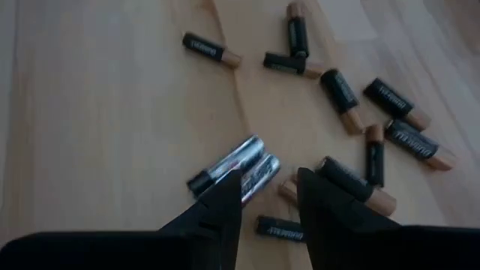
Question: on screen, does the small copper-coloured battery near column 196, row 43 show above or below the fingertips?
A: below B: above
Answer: B: above

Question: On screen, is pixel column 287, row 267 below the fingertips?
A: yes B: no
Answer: A: yes

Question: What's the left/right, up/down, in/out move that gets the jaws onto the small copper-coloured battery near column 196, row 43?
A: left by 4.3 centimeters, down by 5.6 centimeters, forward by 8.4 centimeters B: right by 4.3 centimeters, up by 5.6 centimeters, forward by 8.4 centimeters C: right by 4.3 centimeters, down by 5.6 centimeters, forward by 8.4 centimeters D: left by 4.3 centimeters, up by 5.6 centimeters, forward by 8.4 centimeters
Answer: D: left by 4.3 centimeters, up by 5.6 centimeters, forward by 8.4 centimeters

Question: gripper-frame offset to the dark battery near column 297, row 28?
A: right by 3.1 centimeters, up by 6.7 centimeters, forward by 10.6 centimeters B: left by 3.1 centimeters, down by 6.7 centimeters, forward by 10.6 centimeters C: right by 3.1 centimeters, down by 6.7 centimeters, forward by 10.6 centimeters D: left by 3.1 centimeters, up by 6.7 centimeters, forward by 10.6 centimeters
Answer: A: right by 3.1 centimeters, up by 6.7 centimeters, forward by 10.6 centimeters

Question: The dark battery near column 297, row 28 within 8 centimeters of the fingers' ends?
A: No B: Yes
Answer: A: No

